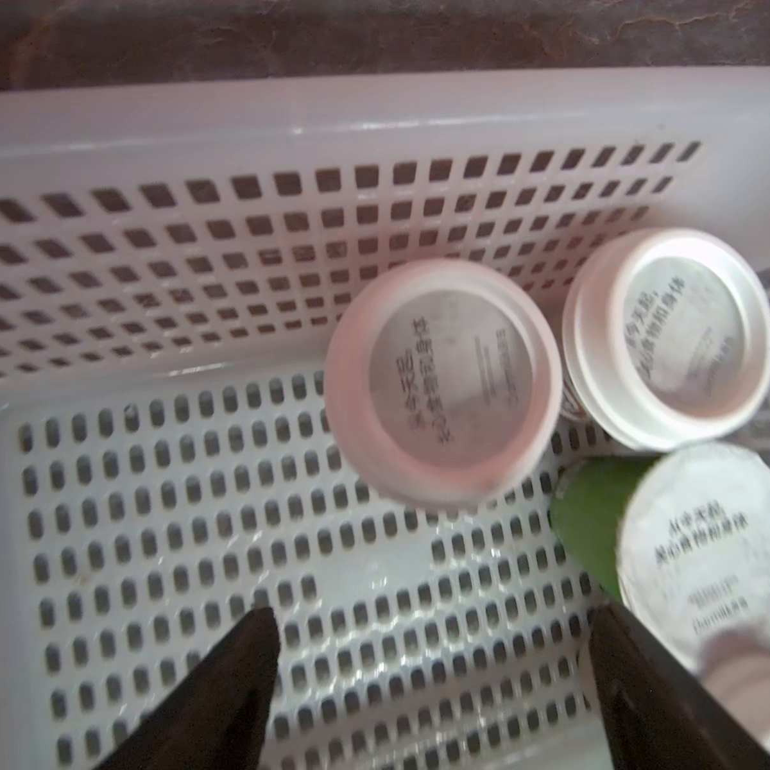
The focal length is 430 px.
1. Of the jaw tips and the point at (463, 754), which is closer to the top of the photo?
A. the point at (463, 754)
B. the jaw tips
B
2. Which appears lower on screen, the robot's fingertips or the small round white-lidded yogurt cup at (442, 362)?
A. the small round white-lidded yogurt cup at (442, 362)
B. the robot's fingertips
B
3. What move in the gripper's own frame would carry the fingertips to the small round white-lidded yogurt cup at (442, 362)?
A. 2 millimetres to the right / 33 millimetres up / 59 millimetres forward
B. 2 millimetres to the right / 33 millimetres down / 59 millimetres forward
A
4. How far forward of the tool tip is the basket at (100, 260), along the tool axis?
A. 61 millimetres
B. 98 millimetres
A
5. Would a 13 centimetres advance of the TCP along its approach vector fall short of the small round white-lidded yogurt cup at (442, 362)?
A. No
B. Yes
A
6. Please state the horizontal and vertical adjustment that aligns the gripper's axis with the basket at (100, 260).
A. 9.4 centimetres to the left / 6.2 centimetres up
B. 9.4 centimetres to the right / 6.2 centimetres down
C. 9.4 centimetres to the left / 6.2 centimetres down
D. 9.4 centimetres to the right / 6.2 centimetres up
A
